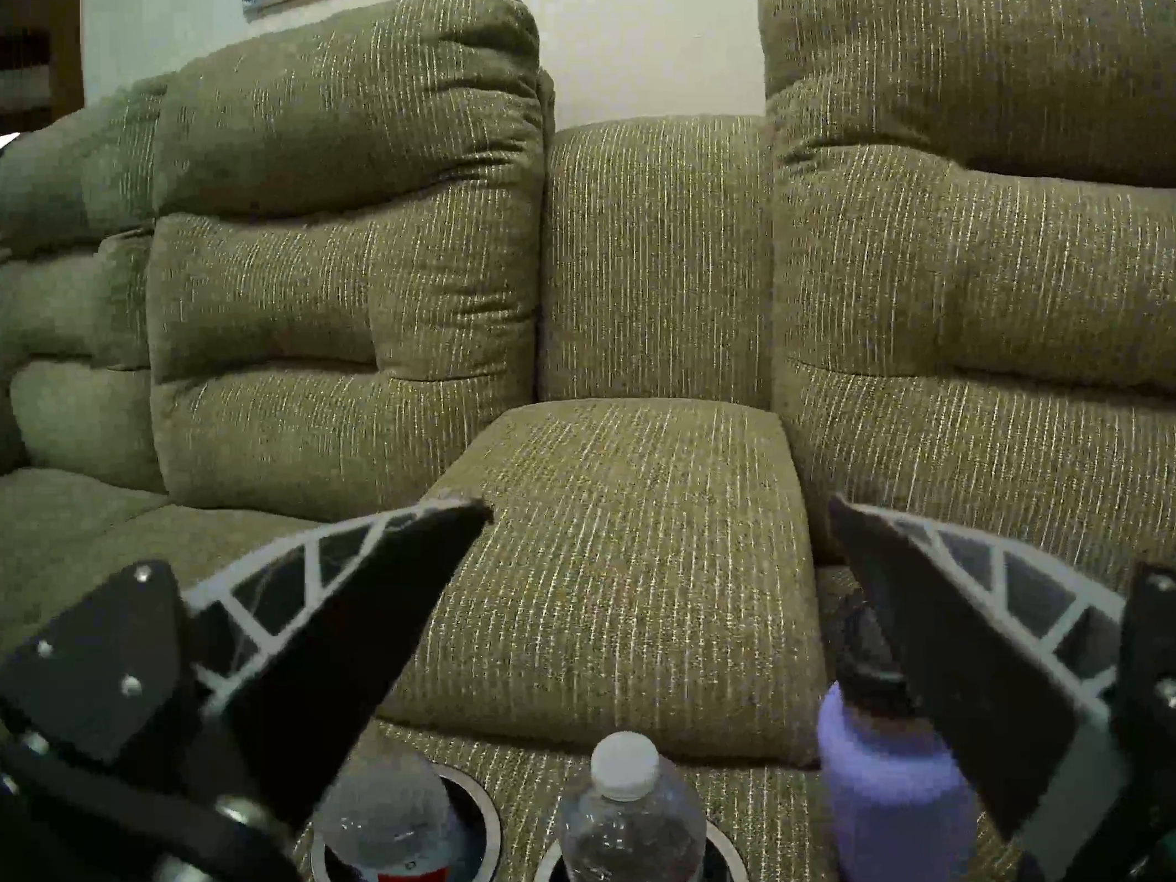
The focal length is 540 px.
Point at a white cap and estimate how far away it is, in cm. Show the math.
Pixel: (626, 757)
Endpoints: (625, 731), (625, 801)
Span in pixels = 801 - 731 = 70 px
Real span: about 2.6 cm
Depth = focal length * real span / span in pixels = 540 * 2.6 / 70 = 20.1 cm
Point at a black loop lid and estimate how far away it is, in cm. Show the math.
Pixel: (867, 673)
Endpoints: (838, 612), (887, 717)
Span in pixels = sqrt((887 - 838)^2 + (717 - 612)^2) = 116 px
Real span: about 4.1 cm
Depth = focal length * real span / span in pixels = 540 * 4.1 / 116 = 19.1 cm
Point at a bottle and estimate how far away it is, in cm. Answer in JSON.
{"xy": [631, 818], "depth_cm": 18.5}
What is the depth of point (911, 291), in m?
0.486
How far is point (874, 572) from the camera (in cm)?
9.4
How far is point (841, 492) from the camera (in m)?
0.529
